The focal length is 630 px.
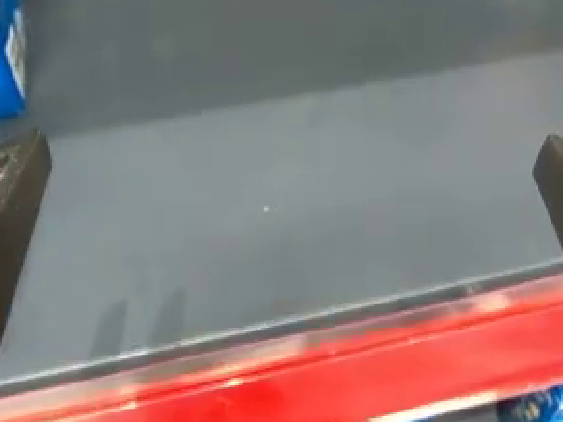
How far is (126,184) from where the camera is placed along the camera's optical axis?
0.896 ft

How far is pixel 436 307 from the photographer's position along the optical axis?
9.10 inches

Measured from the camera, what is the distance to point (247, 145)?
0.941ft

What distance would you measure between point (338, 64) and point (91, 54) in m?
0.132

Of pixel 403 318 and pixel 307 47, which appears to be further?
pixel 307 47

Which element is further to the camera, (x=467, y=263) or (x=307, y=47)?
(x=307, y=47)

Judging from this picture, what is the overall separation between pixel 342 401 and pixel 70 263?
11.5 centimetres

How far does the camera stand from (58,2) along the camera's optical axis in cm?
37.2

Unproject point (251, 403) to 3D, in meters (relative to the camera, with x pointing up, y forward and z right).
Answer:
(-0.067, 0.226, -0.011)

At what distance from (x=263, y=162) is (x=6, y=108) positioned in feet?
0.431

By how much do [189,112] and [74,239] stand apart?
0.086m

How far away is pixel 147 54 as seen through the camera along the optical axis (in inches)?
13.20

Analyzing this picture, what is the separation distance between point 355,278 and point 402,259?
2.0 centimetres

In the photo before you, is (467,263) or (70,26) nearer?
(467,263)

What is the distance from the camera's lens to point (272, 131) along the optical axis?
29.2 centimetres

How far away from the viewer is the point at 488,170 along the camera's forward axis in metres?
0.274

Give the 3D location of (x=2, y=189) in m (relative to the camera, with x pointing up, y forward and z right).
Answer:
(0.004, 0.103, -0.046)

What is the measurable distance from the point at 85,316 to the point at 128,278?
21 mm

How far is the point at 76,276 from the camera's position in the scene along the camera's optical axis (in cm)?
24.1

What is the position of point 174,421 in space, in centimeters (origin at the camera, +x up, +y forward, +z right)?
(-7.3, 22.3, -3.7)

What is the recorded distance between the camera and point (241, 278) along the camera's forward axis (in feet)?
0.783
